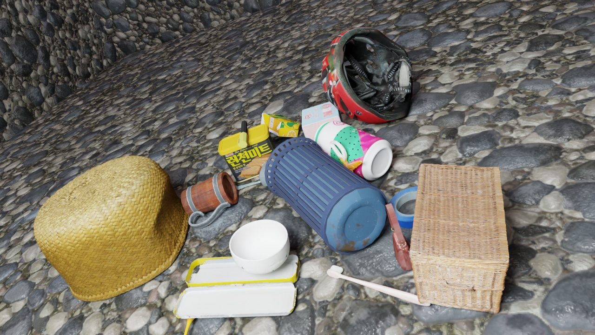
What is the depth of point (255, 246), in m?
0.720
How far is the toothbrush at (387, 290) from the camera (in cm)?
66.0
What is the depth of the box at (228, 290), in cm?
73.8
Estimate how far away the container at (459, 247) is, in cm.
60.8
